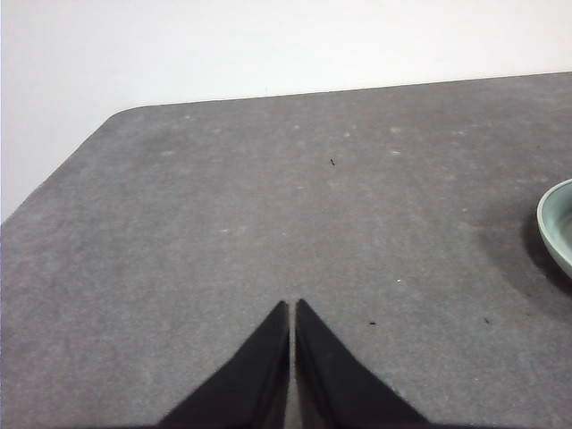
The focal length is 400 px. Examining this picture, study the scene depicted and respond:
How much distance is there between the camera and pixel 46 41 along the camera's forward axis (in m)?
0.638

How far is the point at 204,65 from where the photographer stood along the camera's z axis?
66.6 cm

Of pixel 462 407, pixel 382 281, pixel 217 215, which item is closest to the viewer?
pixel 462 407

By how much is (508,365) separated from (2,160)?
0.839m

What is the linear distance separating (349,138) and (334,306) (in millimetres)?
295

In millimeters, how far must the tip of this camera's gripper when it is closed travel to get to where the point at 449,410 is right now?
143

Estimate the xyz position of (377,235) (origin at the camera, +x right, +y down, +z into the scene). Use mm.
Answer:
(73, 18, 347)

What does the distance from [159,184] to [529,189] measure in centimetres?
38.0

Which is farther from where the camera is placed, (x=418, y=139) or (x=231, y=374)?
(x=418, y=139)

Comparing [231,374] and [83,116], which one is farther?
[83,116]

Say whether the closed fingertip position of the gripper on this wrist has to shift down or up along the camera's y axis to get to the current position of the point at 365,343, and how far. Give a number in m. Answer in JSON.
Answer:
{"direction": "down", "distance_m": 0.051}

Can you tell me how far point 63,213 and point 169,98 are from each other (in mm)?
342

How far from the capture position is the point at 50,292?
313 millimetres

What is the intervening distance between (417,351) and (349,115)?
41.9 centimetres

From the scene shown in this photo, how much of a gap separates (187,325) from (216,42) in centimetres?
51.4

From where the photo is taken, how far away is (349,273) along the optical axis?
309mm

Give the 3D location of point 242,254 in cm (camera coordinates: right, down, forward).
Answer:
(-4.2, 3.3, 33.8)

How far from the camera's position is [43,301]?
306mm

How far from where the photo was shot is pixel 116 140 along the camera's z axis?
58.2 centimetres

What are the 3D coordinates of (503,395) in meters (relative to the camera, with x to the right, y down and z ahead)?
(0.114, 0.097, 0.220)

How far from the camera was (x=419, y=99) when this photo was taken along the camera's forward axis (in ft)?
2.074

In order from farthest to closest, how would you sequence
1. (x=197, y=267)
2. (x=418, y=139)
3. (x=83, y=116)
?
1. (x=83, y=116)
2. (x=418, y=139)
3. (x=197, y=267)

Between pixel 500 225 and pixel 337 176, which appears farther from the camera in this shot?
pixel 337 176

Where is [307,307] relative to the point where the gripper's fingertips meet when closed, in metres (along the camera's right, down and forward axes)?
(0.003, -0.003, -0.009)

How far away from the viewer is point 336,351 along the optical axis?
0.295ft

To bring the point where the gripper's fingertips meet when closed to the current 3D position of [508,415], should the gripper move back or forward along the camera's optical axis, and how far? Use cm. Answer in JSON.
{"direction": "forward", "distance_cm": 8.7}

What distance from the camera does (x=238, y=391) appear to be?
0.076 meters
